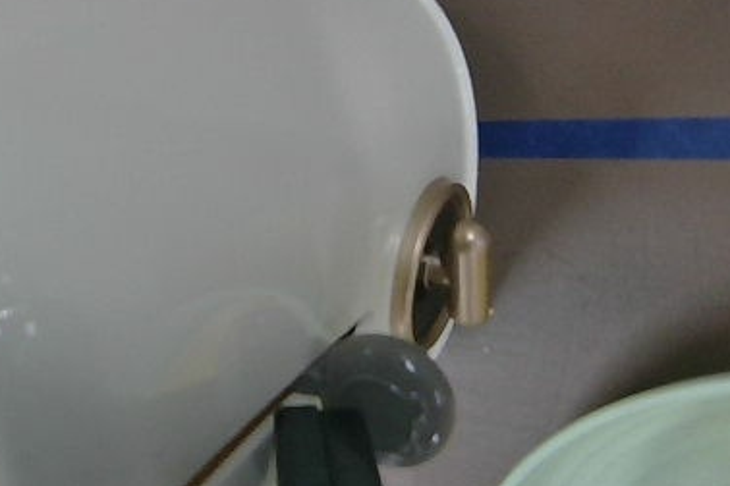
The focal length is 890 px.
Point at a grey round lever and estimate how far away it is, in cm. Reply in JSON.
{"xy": [387, 396], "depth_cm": 15.4}
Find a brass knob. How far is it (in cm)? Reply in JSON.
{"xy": [452, 269], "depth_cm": 19.1}
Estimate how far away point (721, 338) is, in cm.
21.0
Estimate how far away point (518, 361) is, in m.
0.243
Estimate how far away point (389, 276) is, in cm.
18.0
